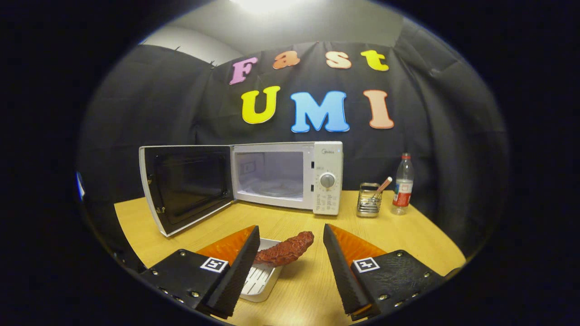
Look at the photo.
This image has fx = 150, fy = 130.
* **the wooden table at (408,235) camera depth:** 0.236 m
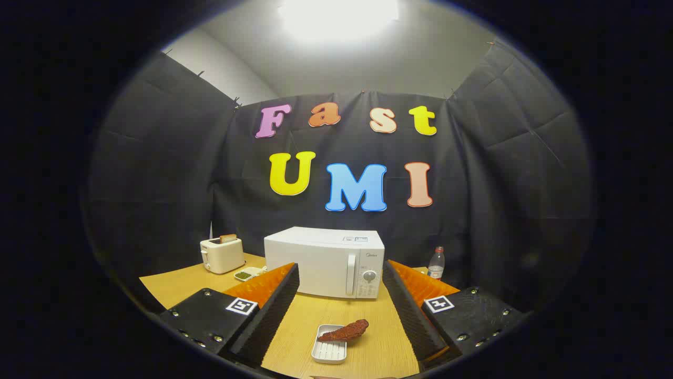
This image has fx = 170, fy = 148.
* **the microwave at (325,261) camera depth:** 0.490 m
